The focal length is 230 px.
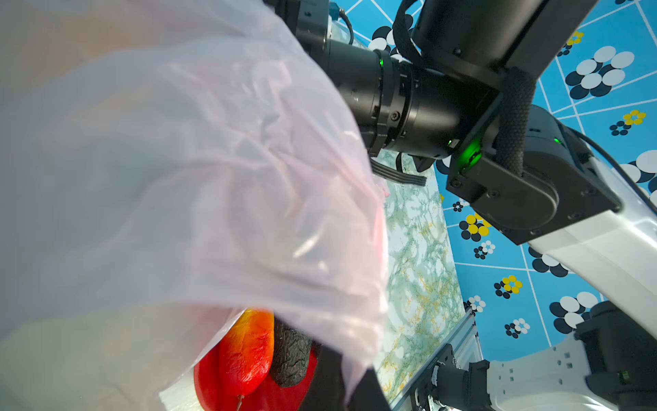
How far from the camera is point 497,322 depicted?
689 mm

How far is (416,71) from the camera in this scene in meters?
0.131

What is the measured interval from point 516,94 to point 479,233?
2.410ft

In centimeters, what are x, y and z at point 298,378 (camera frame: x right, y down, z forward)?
(-4.2, 18.0, 23.8)

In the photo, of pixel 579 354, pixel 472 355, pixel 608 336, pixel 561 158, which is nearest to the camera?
pixel 561 158

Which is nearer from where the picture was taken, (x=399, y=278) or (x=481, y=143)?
(x=481, y=143)

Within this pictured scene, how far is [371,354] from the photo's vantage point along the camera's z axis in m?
0.073

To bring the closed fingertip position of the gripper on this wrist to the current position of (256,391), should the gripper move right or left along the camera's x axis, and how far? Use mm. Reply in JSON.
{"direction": "left", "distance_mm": 76}

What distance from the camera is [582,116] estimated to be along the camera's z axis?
1.911 ft

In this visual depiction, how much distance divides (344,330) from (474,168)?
4.00 inches

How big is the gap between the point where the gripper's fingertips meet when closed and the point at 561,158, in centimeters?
13.2

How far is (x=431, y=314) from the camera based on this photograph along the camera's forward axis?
55.1 centimetres

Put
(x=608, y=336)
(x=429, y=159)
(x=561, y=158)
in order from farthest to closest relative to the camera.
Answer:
1. (x=608, y=336)
2. (x=429, y=159)
3. (x=561, y=158)

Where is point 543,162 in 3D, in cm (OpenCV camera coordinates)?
(10.5, -1.5, 11.9)

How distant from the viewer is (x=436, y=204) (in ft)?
2.386

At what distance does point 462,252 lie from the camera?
0.761 meters

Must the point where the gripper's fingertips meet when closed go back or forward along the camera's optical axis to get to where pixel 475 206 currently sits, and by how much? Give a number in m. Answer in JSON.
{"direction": "forward", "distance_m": 0.041}

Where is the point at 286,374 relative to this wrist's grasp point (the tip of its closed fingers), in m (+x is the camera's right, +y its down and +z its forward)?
(-0.054, 0.121, 0.137)

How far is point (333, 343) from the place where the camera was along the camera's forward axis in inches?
3.04

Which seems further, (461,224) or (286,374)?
(461,224)

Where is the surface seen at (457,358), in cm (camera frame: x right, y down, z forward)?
(29.9, 39.4, 58.6)

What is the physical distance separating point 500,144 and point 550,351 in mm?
383

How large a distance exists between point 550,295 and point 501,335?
0.174 m

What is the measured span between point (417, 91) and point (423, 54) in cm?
2.2

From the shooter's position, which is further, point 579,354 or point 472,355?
point 472,355

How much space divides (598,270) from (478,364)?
0.418 m

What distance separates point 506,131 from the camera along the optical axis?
11.5 cm
